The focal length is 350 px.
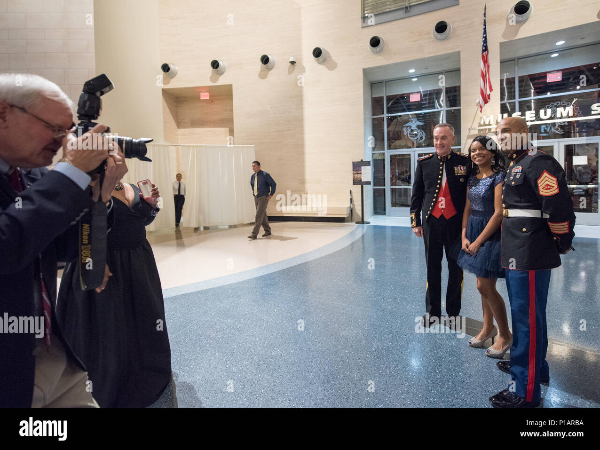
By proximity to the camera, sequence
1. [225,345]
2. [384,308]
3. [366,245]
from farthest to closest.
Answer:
[366,245] > [384,308] > [225,345]

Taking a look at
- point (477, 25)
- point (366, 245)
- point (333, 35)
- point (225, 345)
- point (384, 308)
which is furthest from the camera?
point (333, 35)

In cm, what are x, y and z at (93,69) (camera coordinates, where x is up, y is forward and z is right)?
(266, 602, -354)

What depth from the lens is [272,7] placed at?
1235 cm

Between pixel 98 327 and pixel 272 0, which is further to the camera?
pixel 272 0

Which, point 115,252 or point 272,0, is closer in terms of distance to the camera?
point 115,252

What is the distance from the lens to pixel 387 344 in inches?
114

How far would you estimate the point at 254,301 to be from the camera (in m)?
4.08

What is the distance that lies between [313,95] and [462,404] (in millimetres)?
11740

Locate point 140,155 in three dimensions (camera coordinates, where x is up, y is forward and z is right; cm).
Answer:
(26, 131, -59)

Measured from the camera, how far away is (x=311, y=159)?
41.1 ft

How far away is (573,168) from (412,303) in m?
8.97

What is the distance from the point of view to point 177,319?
11.7ft

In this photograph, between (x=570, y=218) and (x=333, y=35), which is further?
(x=333, y=35)

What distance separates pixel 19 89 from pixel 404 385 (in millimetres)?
2416

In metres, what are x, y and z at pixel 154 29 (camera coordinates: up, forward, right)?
(4.39, 7.89, -3.26)

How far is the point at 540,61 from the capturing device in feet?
33.4

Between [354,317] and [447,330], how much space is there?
86 centimetres

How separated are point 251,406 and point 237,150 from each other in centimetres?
1038

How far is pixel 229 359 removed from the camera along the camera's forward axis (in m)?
2.72

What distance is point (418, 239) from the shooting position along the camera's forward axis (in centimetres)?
807

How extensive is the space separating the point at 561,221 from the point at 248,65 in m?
12.8

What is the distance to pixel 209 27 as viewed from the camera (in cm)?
1293
